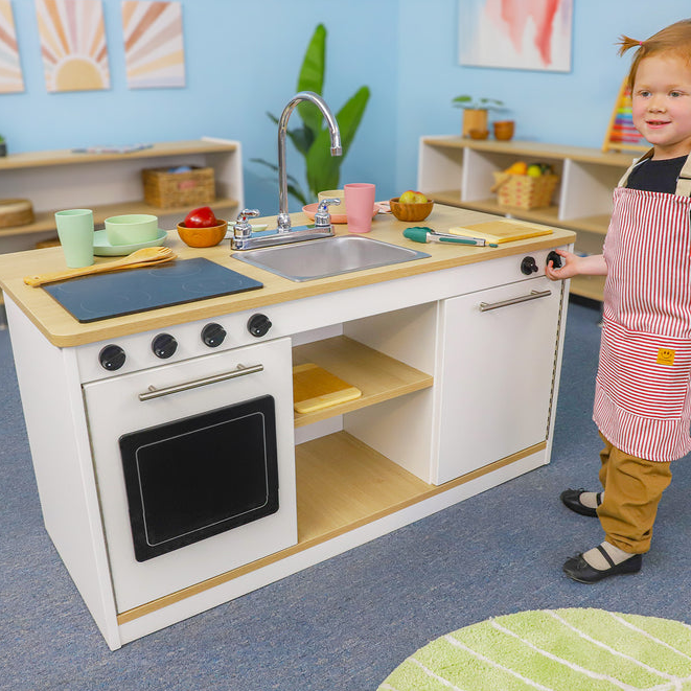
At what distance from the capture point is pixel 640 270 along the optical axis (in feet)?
5.57

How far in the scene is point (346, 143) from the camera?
14.6ft

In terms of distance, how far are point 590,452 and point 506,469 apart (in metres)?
0.38

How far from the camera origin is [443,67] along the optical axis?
15.8 feet

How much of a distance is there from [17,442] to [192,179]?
1885mm

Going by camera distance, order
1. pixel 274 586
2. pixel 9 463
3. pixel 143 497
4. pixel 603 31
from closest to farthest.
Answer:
pixel 143 497
pixel 274 586
pixel 9 463
pixel 603 31

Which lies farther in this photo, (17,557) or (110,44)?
(110,44)

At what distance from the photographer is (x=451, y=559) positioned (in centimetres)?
200

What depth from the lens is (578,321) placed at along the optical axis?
3806 millimetres

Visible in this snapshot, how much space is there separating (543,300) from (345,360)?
593mm

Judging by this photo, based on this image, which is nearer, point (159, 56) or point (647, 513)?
point (647, 513)

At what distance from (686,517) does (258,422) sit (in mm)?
1317

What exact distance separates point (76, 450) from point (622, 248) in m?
1.26

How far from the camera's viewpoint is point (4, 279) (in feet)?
5.60

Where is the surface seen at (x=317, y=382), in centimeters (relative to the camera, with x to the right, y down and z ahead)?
(-7, 10, 201)

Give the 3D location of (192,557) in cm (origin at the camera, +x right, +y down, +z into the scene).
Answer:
(-35, 48, 174)

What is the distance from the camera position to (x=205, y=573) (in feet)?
5.83

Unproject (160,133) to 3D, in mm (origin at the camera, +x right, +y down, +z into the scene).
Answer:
(-1031, -1184, 4306)

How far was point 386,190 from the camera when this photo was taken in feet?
17.6

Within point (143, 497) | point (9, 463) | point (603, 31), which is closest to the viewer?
point (143, 497)

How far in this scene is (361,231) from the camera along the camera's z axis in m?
2.10

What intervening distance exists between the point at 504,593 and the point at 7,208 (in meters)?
2.88
